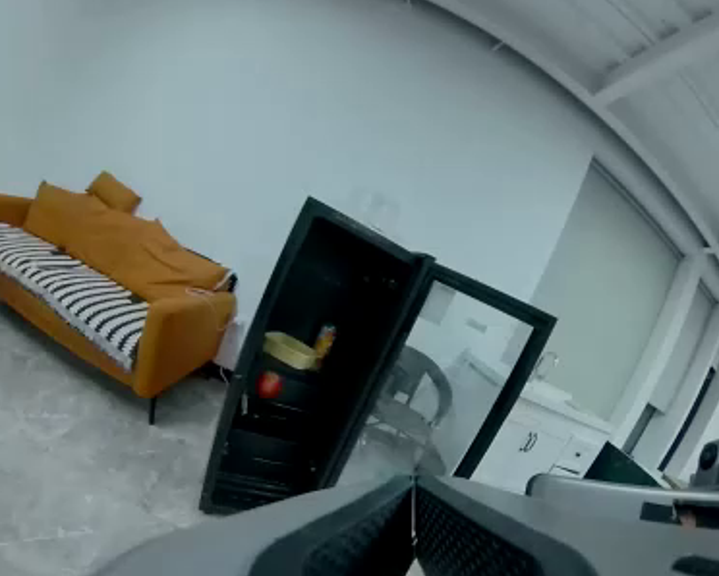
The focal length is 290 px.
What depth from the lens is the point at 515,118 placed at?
5.218ft

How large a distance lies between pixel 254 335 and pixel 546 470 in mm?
1700

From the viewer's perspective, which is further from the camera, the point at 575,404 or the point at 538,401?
the point at 575,404

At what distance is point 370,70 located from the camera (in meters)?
1.548

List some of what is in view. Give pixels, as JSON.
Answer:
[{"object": "fridge", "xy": [304, 354]}]

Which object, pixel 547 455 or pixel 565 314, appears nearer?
pixel 547 455

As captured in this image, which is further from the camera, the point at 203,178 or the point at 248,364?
the point at 203,178

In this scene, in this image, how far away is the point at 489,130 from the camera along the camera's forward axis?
62.53 inches

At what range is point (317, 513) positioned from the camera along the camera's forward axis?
6.8 centimetres

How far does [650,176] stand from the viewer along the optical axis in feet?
5.394

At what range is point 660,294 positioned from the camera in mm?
1896

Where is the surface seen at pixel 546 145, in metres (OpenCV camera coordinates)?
(1.168, -0.980, 1.618)

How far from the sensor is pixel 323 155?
1.572m

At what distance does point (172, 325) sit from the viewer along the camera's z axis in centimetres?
106.0

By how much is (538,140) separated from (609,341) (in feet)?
5.585

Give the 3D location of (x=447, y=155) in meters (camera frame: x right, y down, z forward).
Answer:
(0.478, -0.771, 1.583)

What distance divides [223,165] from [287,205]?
0.443 meters

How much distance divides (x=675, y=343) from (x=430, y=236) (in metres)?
2.708
